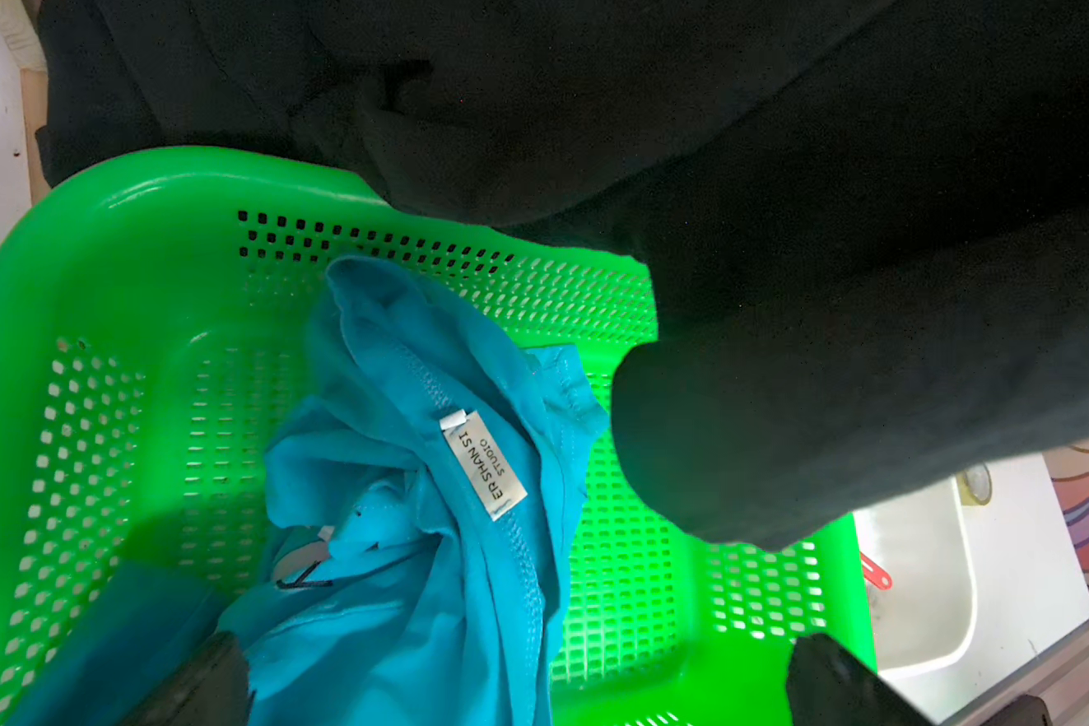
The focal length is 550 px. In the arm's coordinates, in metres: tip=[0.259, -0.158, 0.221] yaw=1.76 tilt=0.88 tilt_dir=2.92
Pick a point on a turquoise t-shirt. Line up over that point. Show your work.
Turquoise t-shirt: pixel (429, 550)
Where the gripper would land: (362, 599)
Gap right in the image ~ 0.022 m
Gap up in the image ~ 0.016 m
Image right, in the arm's axes = (cos(yaw), sin(yaw)) = (cos(1.76), sin(1.76)) = (-0.188, 0.982)
Image up, in the arm's axes = (-sin(yaw), cos(yaw)) = (-0.982, -0.188)
Move = gap right * image right + gap up * image up = 0.022 * (-0.188, 0.982) + 0.016 * (-0.982, -0.188) = (-0.020, 0.019) m
Goal = tip + move = (0.259, -0.158) + (-0.020, 0.019) = (0.239, -0.139) m
Distance to move = sqrt((-0.020)**2 + 0.019**2) = 0.028 m
Lined up before moving (within 0.02 m)? 0.028 >= 0.02, so no
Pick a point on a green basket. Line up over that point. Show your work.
Green basket: pixel (104, 252)
Where the gripper would land: (362, 599)
Gap right in the image ~ -0.099 m
Gap up in the image ~ 0.110 m
Image right, in the arm's axes = (cos(yaw), sin(yaw)) = (cos(1.76), sin(1.76)) = (-0.188, 0.982)
Image up, in the arm's axes = (-sin(yaw), cos(yaw)) = (-0.982, -0.188)
Move = gap right * image right + gap up * image up = -0.099 * (-0.188, 0.982) + 0.110 * (-0.982, -0.188) = (-0.089, -0.118) m
Goal = tip + move = (0.259, -0.158) + (-0.089, -0.118) = (0.170, -0.276) m
Distance to move = sqrt((-0.089)**2 + (-0.118)**2) = 0.148 m
Lined up before moving (within 0.02 m)? 0.148 >= 0.02, so no
